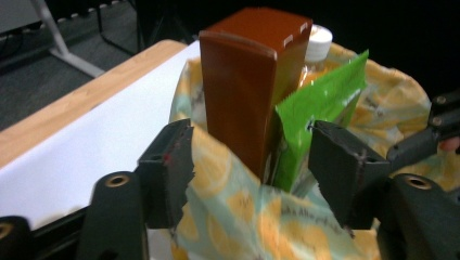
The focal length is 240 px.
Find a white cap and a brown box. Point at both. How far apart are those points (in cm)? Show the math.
White cap: pixel (320, 40), depth: about 18.2 cm
Brown box: pixel (253, 46), depth: about 13.3 cm
Gap across the image: about 6.1 cm
Depth gap = 18.2 - 13.3 = 4.9 cm
Distance = sqrt(gap across the image^2 + depth gap^2) = sqrt(6.1^2 + 4.9^2) = 7.8 cm
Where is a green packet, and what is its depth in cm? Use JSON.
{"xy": [323, 101], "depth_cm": 17.1}
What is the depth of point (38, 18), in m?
1.360
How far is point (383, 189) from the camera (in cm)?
7.0
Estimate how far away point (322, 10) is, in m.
0.990
